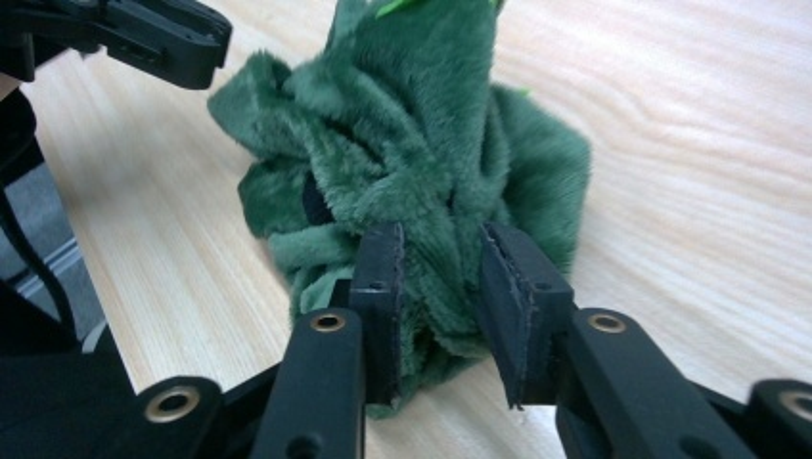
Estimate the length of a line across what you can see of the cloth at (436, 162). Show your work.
True span ≈ 10.7 cm
Edges: (276, 263), (531, 103)
Span in the image = √((531 − 276)² + (263 − 103)²) = 301 px
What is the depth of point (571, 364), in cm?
6.6
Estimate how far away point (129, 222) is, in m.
0.238
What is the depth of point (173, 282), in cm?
20.6
